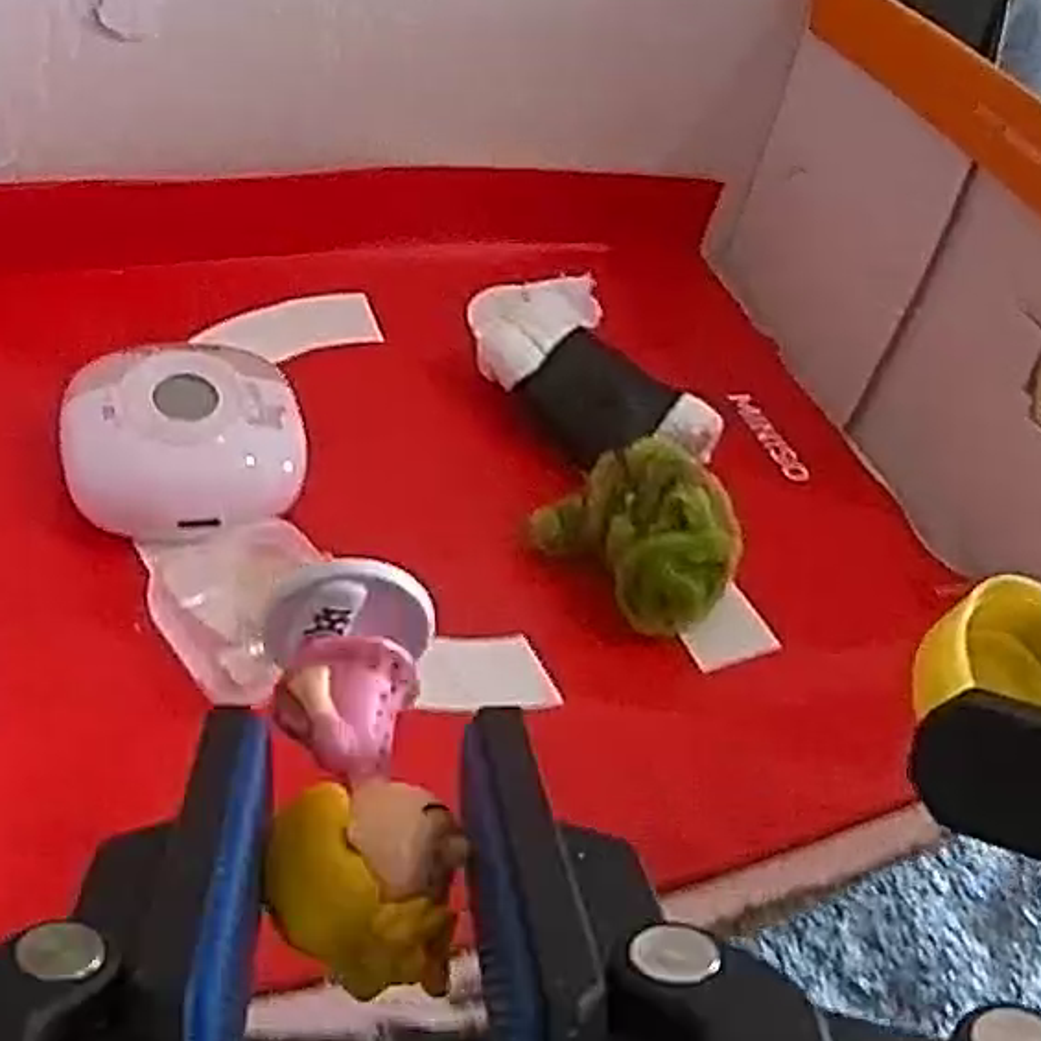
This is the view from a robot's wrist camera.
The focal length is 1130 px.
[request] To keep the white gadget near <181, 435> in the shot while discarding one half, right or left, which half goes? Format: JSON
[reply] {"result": "right"}
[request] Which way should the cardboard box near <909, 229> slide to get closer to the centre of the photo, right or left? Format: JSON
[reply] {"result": "left"}
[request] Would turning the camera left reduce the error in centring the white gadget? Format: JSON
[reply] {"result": "yes"}
